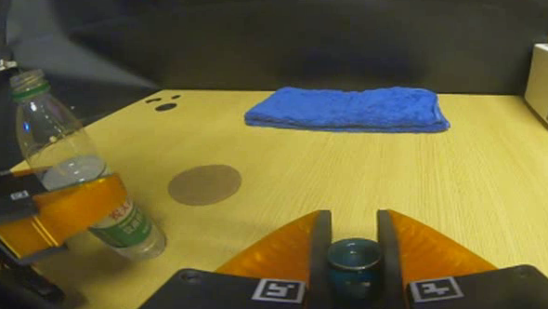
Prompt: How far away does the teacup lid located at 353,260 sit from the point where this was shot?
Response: 0.107 m.

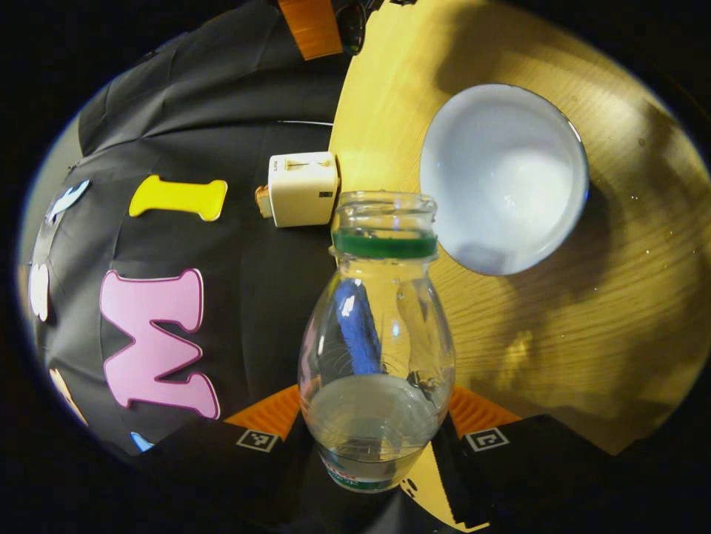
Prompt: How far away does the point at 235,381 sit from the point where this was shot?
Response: 0.383 m.

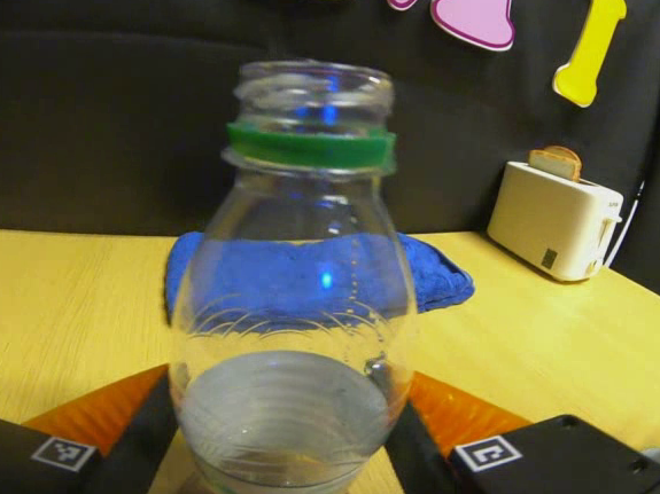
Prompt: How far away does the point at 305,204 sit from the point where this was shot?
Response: 0.083 m.

